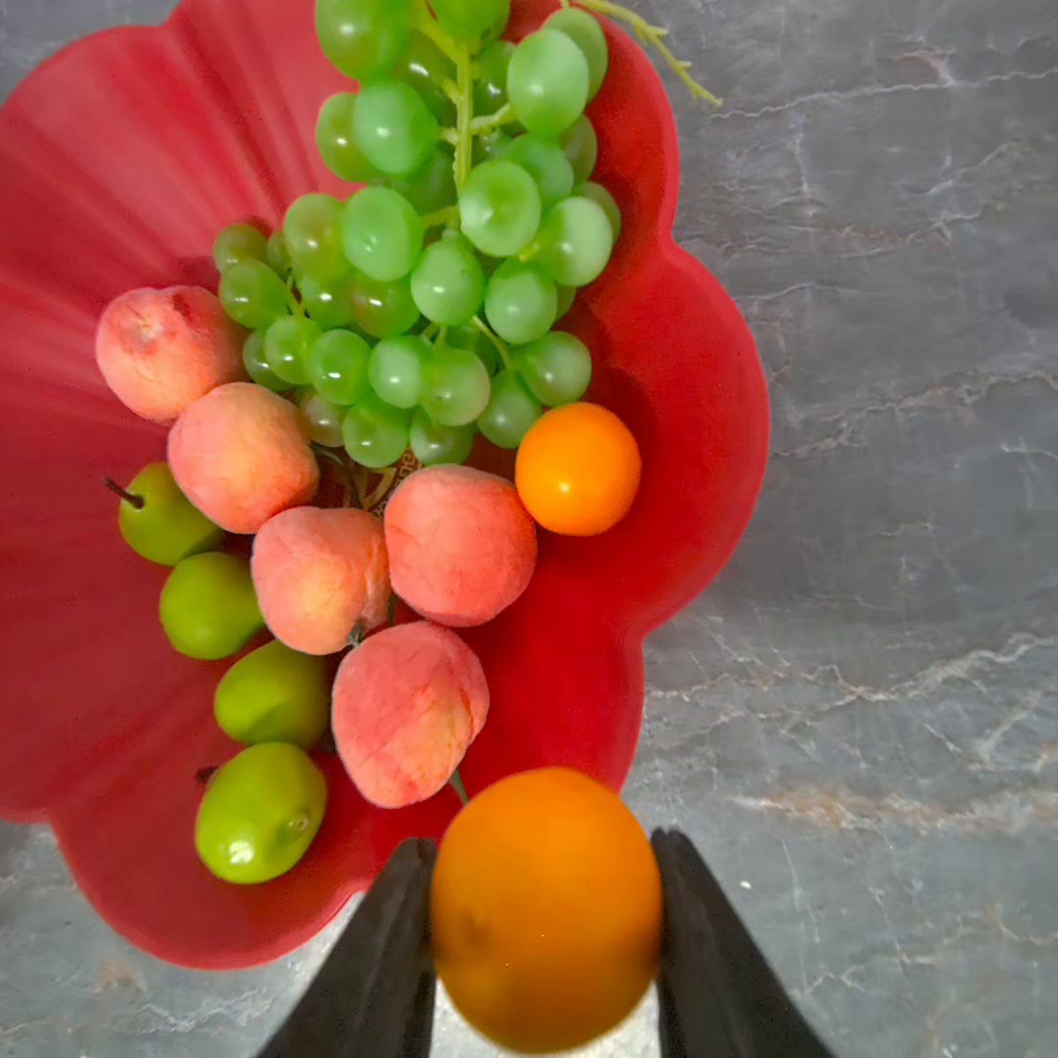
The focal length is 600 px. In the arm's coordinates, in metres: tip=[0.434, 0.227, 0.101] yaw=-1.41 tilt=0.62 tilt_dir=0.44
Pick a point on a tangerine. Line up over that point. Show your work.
Tangerine: pixel (547, 908)
Spot straight below the gripper: (544, 866)
Offset right in the picture ≈ 0.005 m
Offset up in the picture ≈ 0.003 m
Picture right, in the arm's axes = (cos(yaw), sin(yaw)) = (cos(-1.41), sin(-1.41)) = (0.160, -0.987)
Picture up, in the arm's axes = (-sin(yaw), cos(yaw)) = (0.987, 0.160)
Move = offset right × picture right + offset up × picture up = 0.005 × (0.160, -0.987) + 0.003 × (0.987, 0.160) = (0.004, -0.004) m
New position = tip + move = (0.434, 0.227) + (0.004, -0.004) = (0.438, 0.223) m
Distance to move = √(0.004² + (-0.004)²) = 0.006 m
Lined up already (within 0.02 m)? 0.006 < 0.02, so yes
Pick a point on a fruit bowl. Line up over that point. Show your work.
Fruit bowl: pixel (12, 511)
Spot straight below the gripper: (544, 866)
Offset right in the picture ≈ -0.185 m
Offset up in the picture ≈ 0.066 m
Picture right, in the arm's axes = (cos(yaw), sin(yaw)) = (cos(-1.41), sin(-1.41)) = (0.160, -0.987)
Picture up, in the arm's axes = (-sin(yaw), cos(yaw)) = (0.987, 0.160)
Move = offset right × picture right + offset up × picture up = -0.185 × (0.160, -0.987) + 0.066 × (0.987, 0.160) = (0.036, 0.193) m
New position = tip + move = (0.434, 0.227) + (0.036, 0.193) = (0.470, 0.420) m
Distance to move = √(0.036² + 0.193²) = 0.196 m
Lined up already (within 0.02 m)? 0.196 ≥ 0.02, so no
